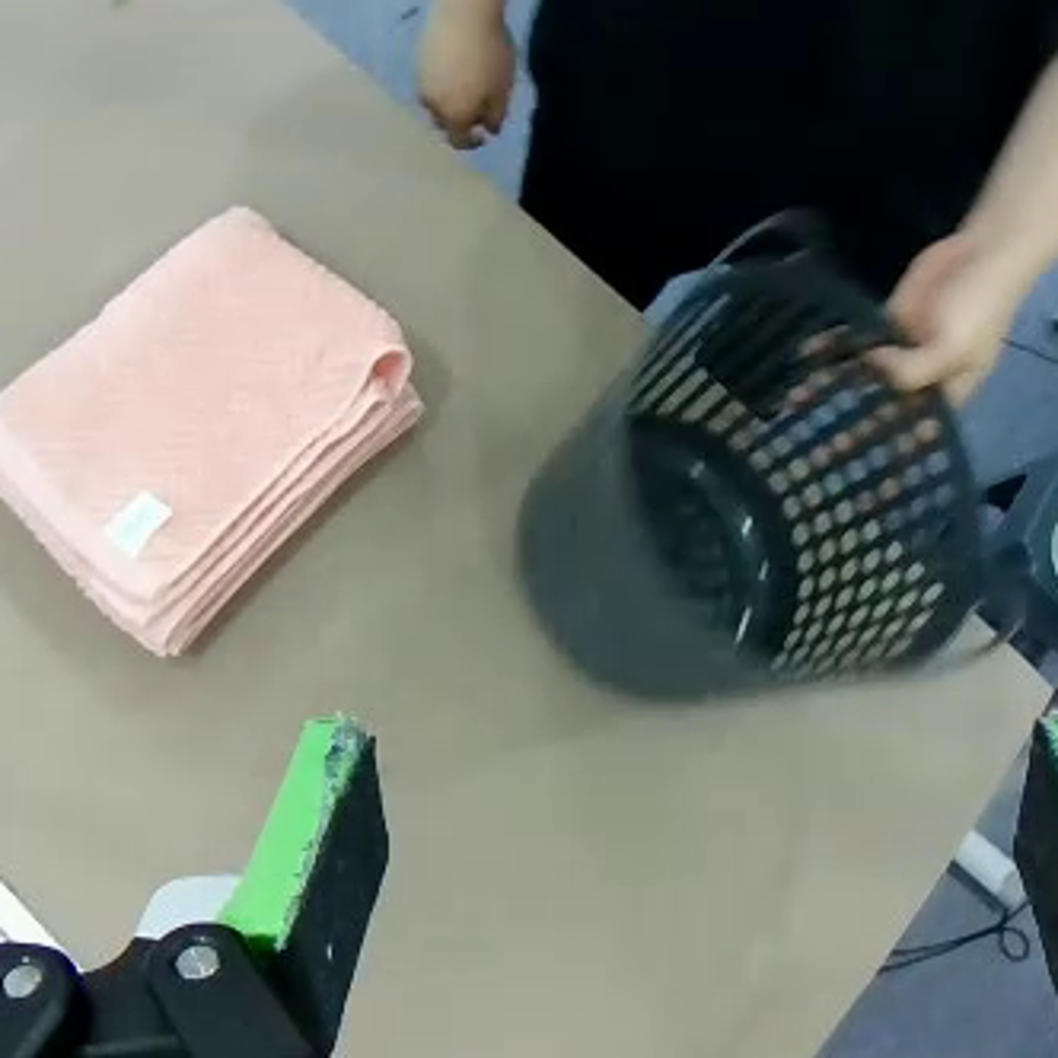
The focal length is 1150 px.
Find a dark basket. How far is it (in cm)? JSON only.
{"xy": [753, 521], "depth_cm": 74.5}
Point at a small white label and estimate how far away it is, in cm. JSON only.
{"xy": [141, 514], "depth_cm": 65.1}
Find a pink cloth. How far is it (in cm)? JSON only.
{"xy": [164, 450], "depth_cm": 67.0}
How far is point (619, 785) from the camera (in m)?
0.727
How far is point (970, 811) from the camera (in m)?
0.788
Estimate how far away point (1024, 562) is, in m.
1.467
